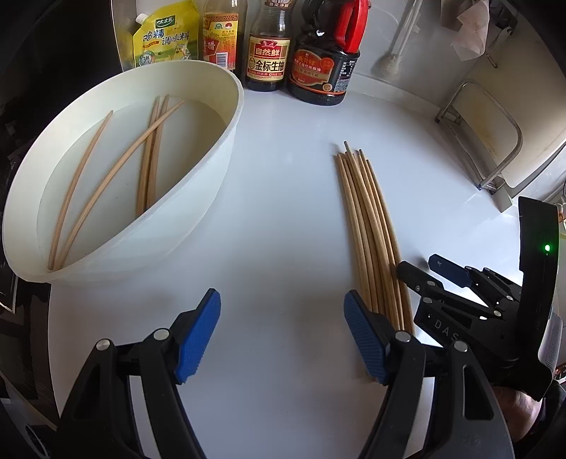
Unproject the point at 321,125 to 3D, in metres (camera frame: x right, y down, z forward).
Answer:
(0.055, -0.156, 0.272)

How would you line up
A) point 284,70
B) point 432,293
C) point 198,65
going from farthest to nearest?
1. point 284,70
2. point 198,65
3. point 432,293

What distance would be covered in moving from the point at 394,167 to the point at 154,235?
29.0 cm

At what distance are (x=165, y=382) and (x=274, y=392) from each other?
11.4cm

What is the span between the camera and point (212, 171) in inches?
5.06

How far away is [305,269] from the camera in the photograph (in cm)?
18.0

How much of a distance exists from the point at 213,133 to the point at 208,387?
0.770 ft

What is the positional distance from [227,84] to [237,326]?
22.4 centimetres

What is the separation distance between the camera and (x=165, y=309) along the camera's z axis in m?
0.147

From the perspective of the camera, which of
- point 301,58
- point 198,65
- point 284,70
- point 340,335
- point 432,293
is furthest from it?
point 284,70

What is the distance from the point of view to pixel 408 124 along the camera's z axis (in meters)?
0.333

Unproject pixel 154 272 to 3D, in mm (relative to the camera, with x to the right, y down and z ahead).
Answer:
(-107, 30, 158)

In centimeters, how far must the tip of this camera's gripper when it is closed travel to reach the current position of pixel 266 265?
4.9

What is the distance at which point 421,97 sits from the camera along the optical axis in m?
0.344

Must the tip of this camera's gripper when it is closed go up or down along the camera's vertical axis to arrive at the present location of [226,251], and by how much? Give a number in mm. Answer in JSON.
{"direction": "up", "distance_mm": 22}

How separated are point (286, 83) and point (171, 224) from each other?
0.330m

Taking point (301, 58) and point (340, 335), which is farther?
point (301, 58)

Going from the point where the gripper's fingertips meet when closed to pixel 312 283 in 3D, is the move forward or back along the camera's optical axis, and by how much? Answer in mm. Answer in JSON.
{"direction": "forward", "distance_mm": 45}

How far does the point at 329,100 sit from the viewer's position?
288 mm

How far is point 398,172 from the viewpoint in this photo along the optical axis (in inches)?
10.10

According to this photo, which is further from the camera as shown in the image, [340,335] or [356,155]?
[356,155]

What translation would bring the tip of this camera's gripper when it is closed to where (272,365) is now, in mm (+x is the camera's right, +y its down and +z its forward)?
(-7, 62, 12)

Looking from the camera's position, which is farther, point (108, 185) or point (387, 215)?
point (387, 215)

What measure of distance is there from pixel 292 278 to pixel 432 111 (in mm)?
528

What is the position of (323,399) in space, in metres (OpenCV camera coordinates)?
(0.033, 0.129, 0.134)

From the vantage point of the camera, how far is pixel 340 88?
0.272 m

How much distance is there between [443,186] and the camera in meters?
0.268
